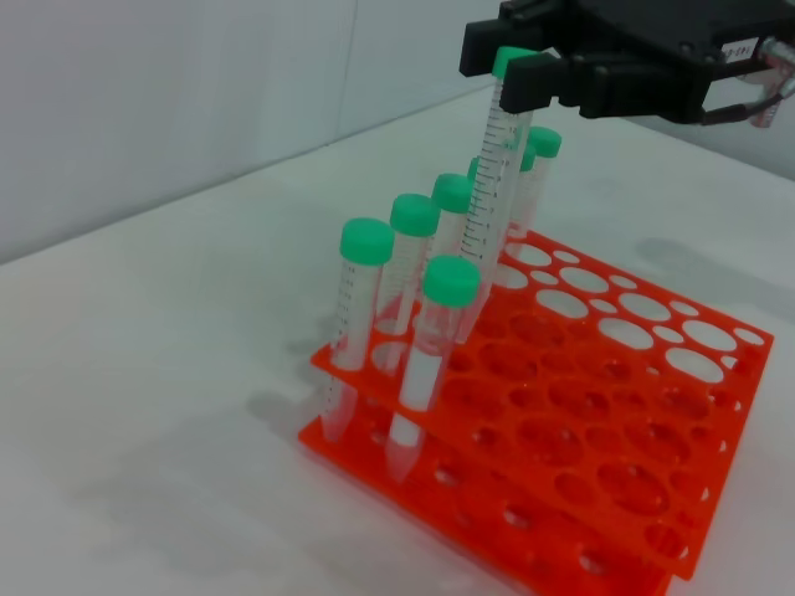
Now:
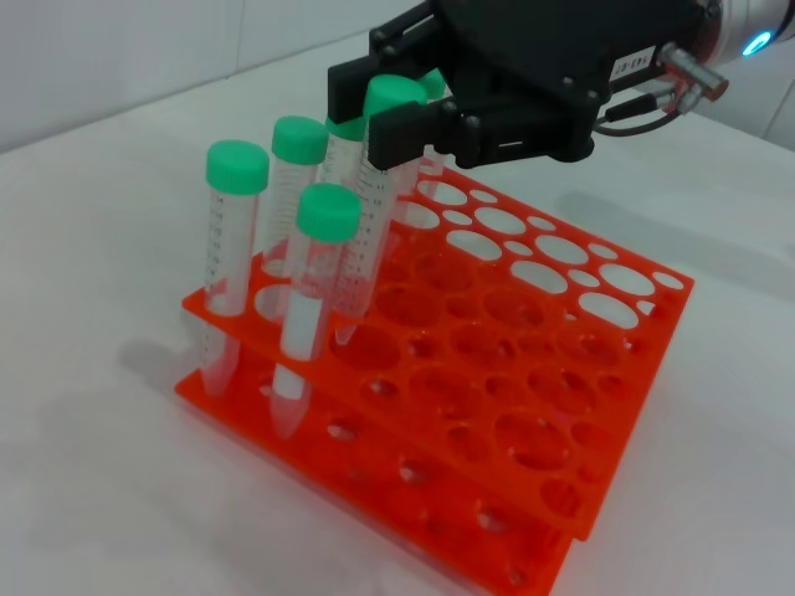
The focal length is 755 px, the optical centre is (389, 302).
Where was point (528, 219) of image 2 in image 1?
[610, 278]
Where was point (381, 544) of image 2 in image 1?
[490, 582]
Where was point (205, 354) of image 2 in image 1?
[327, 404]
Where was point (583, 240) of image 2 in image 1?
[664, 297]
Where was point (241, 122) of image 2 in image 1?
[335, 189]
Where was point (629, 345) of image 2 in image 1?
[712, 398]
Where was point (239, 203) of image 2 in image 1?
[366, 271]
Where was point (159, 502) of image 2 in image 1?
[290, 537]
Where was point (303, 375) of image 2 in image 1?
[419, 424]
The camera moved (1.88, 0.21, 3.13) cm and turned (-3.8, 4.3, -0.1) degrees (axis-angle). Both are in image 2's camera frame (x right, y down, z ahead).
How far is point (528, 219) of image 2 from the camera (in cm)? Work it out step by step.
Same point in image 1: (610, 278)
Lens distortion: small
Corrected for the turn = (610, 278) rotated by (3.8, -4.3, 0.1) degrees = (551, 229)
Shift in x = 551 - 528 = 23 px
Pixels from centre = 551 - 389 = 162 px
Depth = (focal length * move right - pixels from centre * move ahead) / shift = (755 * 1.88 - 162 * 3.13) / 23 = (1419.4 - 507.06) / 23 = 912.34 / 23 = 39.7 cm
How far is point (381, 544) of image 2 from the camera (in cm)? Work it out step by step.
Same point in image 1: (490, 582)
Lens distortion: small
Corrected for the turn = (490, 582) rotated by (3.8, -4.3, 0.1) degrees = (431, 525)
Shift in x = 431 - 381 = 50 px
Pixels from centre = 431 - 389 = 42 px
Depth = (focal length * move right - pixels from centre * move ahead) / shift = (755 * 1.88 - 42 * 3.13) / 50 = (1419.4 - 131.46) / 50 = 1287.94 / 50 = 25.8 cm
